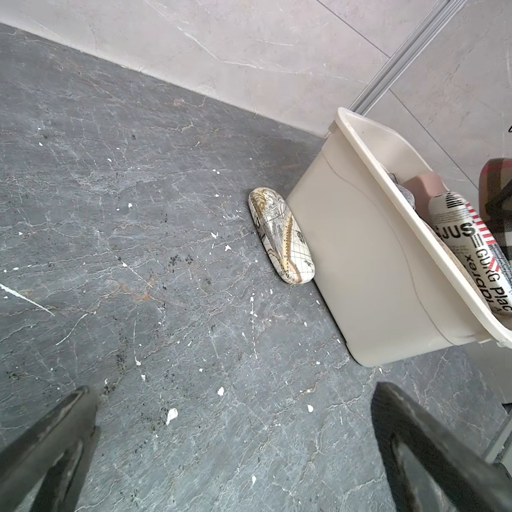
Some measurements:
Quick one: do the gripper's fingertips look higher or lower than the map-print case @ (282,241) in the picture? In the picture, the gripper's fingertips appear lower than the map-print case @ (282,241).
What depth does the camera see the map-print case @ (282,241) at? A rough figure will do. The map-print case @ (282,241) is at a depth of 41cm.
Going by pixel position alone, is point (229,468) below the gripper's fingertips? Yes.
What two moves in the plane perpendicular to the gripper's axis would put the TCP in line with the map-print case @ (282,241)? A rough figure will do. In the gripper's own frame, pointing the fingers straight at the map-print case @ (282,241) calls for a shift of 6cm to the right and 9cm down.
